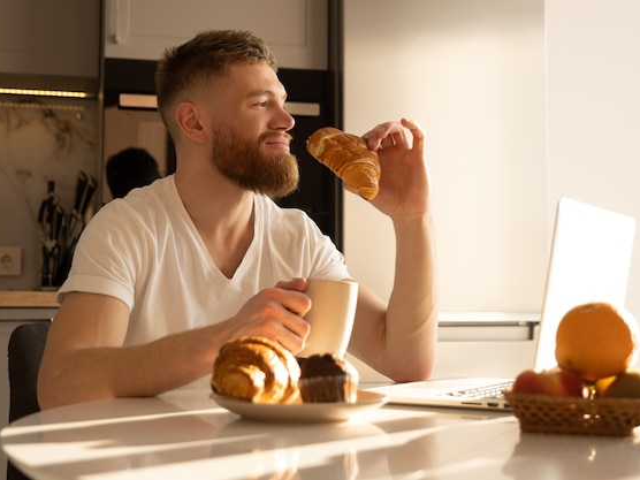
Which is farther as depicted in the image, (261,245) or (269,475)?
(261,245)

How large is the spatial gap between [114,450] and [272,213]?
1.11 m

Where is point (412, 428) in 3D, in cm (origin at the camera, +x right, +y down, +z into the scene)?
(9, 19, 99)

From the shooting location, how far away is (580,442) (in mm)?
900

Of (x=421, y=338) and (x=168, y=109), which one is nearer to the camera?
(x=421, y=338)

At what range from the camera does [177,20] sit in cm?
306

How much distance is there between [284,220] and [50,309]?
1.24 metres

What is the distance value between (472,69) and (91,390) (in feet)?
7.30

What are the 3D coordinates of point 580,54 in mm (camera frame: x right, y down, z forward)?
(1002, -713, 3731)

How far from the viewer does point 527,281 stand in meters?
3.20

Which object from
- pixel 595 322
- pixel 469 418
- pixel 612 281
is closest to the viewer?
pixel 595 322

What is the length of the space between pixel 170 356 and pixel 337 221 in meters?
1.84

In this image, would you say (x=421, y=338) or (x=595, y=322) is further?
(x=421, y=338)

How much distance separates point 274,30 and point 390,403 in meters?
2.16

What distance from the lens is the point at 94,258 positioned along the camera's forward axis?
60.7 inches

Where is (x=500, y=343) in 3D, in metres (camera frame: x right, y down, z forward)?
(0.59, 0.34, 3.16)

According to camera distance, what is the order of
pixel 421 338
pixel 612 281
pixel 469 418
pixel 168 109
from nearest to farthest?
pixel 469 418 → pixel 612 281 → pixel 421 338 → pixel 168 109

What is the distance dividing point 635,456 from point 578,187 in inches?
117

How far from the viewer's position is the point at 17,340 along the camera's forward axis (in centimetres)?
146

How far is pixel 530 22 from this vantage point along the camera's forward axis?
3.30 metres

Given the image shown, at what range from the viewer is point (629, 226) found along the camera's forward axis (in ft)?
4.74

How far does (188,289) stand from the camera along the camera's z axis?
1.69 metres

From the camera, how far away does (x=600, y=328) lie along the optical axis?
0.93 m
